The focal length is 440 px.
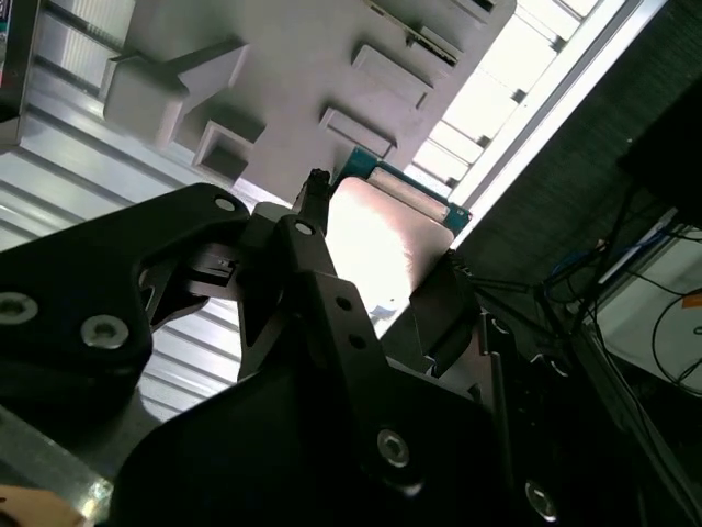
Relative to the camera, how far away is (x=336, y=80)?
0.306m

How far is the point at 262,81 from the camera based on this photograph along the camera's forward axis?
1.014 ft

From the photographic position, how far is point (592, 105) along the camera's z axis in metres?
1.089

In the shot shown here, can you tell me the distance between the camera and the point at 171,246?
8.5cm

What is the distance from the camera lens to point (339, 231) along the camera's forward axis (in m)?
0.140

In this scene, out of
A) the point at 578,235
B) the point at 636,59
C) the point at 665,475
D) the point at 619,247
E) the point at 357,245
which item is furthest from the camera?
the point at 578,235

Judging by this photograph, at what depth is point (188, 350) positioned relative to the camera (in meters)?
0.464

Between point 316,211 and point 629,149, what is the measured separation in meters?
1.301

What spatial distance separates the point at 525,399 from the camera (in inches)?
3.48

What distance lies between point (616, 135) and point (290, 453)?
132.8 centimetres

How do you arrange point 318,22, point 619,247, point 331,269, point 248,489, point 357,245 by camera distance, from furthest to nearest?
point 619,247
point 318,22
point 357,245
point 331,269
point 248,489

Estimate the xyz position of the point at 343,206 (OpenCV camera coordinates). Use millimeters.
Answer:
(-2, -17, 135)

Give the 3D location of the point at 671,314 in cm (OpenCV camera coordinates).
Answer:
(95.1, 15.7, 126.7)

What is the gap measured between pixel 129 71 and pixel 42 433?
0.166 metres

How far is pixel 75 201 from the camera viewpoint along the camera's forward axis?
1.228 feet

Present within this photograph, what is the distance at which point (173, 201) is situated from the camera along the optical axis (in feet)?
0.316

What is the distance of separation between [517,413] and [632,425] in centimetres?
119.3

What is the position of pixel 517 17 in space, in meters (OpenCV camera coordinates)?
(0.111, -0.162, 0.286)

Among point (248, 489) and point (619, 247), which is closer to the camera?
point (248, 489)

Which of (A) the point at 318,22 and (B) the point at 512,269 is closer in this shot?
(A) the point at 318,22

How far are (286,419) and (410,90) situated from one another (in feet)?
0.907

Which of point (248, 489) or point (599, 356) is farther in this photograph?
point (599, 356)
